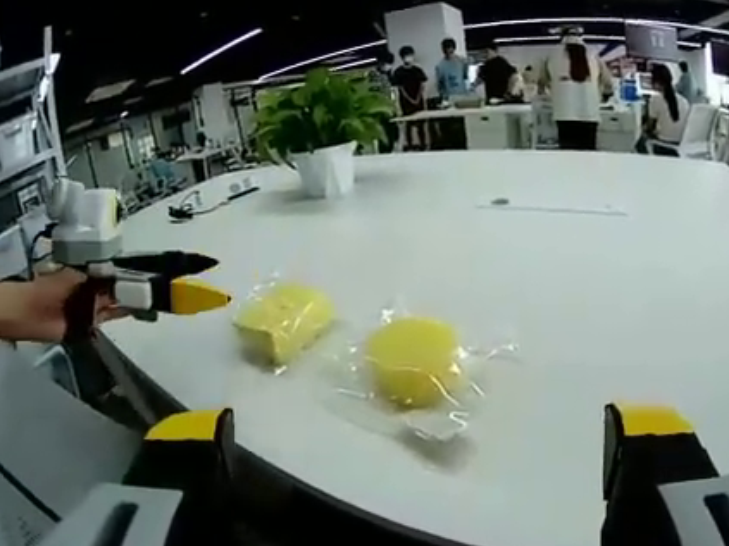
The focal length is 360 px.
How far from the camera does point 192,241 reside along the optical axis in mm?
824

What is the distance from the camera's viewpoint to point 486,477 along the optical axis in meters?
0.20

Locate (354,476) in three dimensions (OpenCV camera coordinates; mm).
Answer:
(-12, 143, 227)

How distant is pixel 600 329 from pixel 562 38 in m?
2.75

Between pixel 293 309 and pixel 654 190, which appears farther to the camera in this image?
pixel 654 190

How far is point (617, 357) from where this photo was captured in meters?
0.25

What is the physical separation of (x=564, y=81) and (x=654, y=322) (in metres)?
2.58

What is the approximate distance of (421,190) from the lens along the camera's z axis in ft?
2.64

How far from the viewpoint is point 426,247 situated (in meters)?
0.53

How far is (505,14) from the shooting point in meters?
4.74

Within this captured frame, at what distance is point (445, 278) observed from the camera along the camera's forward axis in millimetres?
441

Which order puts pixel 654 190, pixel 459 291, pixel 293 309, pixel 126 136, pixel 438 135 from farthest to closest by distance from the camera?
pixel 126 136 > pixel 438 135 > pixel 654 190 > pixel 459 291 > pixel 293 309

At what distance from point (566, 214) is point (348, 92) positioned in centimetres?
56.6

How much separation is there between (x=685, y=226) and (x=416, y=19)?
5695mm

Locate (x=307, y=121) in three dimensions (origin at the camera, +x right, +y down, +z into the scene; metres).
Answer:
(-0.142, -0.352, 0.796)

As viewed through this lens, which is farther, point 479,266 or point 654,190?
point 654,190

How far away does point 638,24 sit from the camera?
1837 mm

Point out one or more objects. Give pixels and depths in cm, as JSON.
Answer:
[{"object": "round block", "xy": [414, 359], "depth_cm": 27.1}, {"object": "white table", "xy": [676, 293], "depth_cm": 29.2}, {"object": "square block", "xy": [285, 317], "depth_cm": 35.7}, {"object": "potted plant", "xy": [324, 124], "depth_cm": 79.4}]
